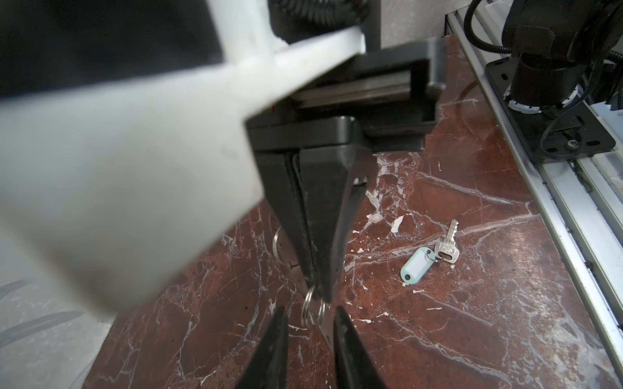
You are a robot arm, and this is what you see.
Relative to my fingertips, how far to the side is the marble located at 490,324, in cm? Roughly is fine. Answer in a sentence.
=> The TCP must translate sideways to align with the marble located at 490,324, by 18cm to the right.
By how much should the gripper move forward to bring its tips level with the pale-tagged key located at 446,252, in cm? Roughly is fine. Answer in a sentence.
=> Counting only the direction the gripper points, the pale-tagged key located at 446,252 is ahead of the jaw tips by 14cm.
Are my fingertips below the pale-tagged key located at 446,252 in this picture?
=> Yes.
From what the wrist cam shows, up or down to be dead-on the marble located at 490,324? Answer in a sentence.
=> To line up on the marble located at 490,324, the camera view shows the gripper should go down.
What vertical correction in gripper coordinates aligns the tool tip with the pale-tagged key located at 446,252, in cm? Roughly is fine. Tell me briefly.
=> The gripper should go 9cm down.
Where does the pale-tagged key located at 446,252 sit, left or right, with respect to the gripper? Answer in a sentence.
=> For alignment with the pale-tagged key located at 446,252, the direction of travel is right.
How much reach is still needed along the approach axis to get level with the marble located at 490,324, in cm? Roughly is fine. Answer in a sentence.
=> In the pointing direction, the distance still to close between the jaws and the marble located at 490,324 is 7cm.
